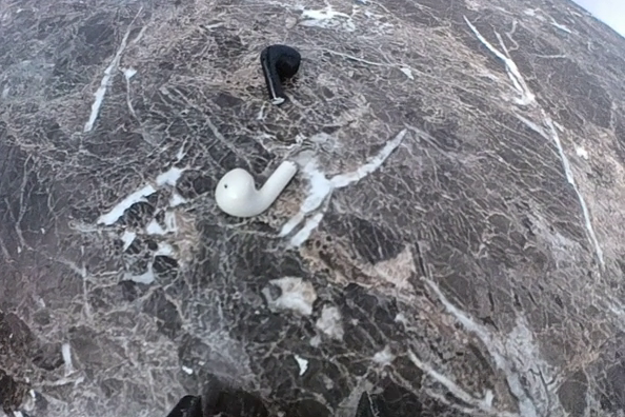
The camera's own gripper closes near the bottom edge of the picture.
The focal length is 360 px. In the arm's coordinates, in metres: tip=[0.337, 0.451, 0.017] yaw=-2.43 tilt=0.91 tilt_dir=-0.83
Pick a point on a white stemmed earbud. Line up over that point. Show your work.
White stemmed earbud: pixel (238, 197)
Spot straight below the gripper: (280, 413)
Error right in the image: about -0.013 m
Error up in the image: about 0.066 m
Image right, in the arm's axes = (cos(yaw), sin(yaw)) = (cos(-2.43), sin(-2.43)) = (-0.757, -0.653)
Image up, in the arm's axes = (-sin(yaw), cos(yaw)) = (0.653, -0.757)
Move = error right * image right + error up * image up = -0.013 * (-0.757, -0.653) + 0.066 * (0.653, -0.757) = (0.053, -0.041) m
New position = tip + move = (0.337, 0.451) + (0.053, -0.041) = (0.390, 0.410) m
Distance to move = sqrt(0.053^2 + (-0.041)^2) = 0.067 m
Lined up to begin with (within 0.02 m)? 0.067 >= 0.02, so no
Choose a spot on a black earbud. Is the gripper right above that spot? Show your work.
Black earbud: pixel (280, 60)
Spot straight below the gripper: (280, 413)
Error right in the image: about 0.001 m
Error up in the image: about 0.138 m
Image right, in the arm's axes = (cos(yaw), sin(yaw)) = (cos(-2.43), sin(-2.43)) = (-0.757, -0.653)
Image up, in the arm's axes = (-sin(yaw), cos(yaw)) = (0.653, -0.757)
Move = error right * image right + error up * image up = 0.001 * (-0.757, -0.653) + 0.138 * (0.653, -0.757) = (0.089, -0.105) m
New position = tip + move = (0.337, 0.451) + (0.089, -0.105) = (0.426, 0.346) m
Distance to move = sqrt(0.089^2 + (-0.105)^2) = 0.138 m
Lined up (within 0.02 m)? 0.138 >= 0.02, so no
